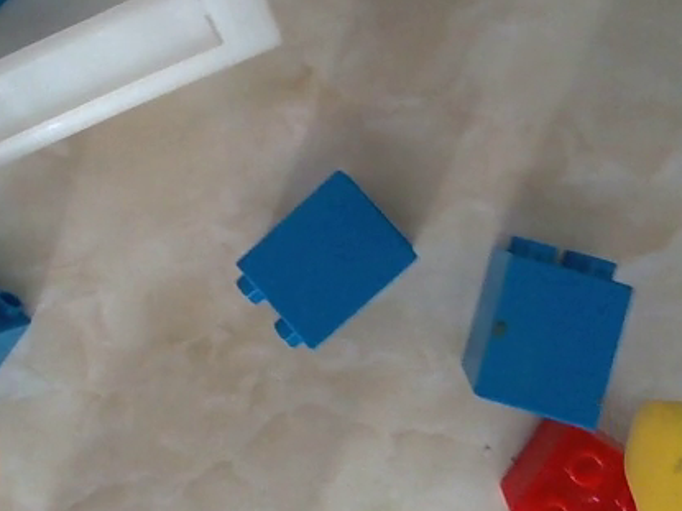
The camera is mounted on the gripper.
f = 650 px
**With col = 1 - int(2 * x / width), which index would the red brick at (577,497) get, column 1 or column 0?
Options: column 1 | column 0**
column 0

**Drag the red brick at (577,497) horizontally toward the nearest side edge of the frame. Which of its sides is at the back, left or right?
Options: right | left**
left

**In a y-up frame laid over the photo, is the y component of the offset vector from the side blue brick at (546,329) toward the red brick at (577,497) negative or positive?
Options: negative | positive**
negative

